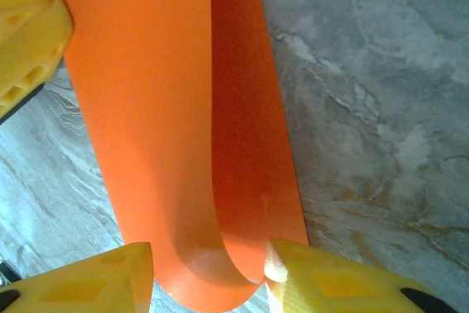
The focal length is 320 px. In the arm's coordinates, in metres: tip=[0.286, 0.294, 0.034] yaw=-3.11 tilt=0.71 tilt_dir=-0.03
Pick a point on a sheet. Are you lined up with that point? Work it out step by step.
Sheet: pixel (157, 100)
Spot straight below the gripper: (239, 229)
Error right in the image: about -0.033 m
Error up in the image: about 0.038 m
Image right, in the arm's axes = (cos(yaw), sin(yaw)) = (cos(-3.11), sin(-3.11)) = (-1.000, -0.032)
Image up, in the arm's axes = (-sin(yaw), cos(yaw)) = (0.032, -1.000)
Move = error right * image right + error up * image up = -0.033 * (-1.000, -0.032) + 0.038 * (0.032, -1.000) = (0.034, -0.037) m
Target = tip + move = (0.286, 0.294) + (0.034, -0.037) = (0.320, 0.257) m
Distance to move = sqrt(0.034^2 + (-0.037)^2) = 0.050 m
Lined up (within 0.02 m)? 0.050 >= 0.02, so no
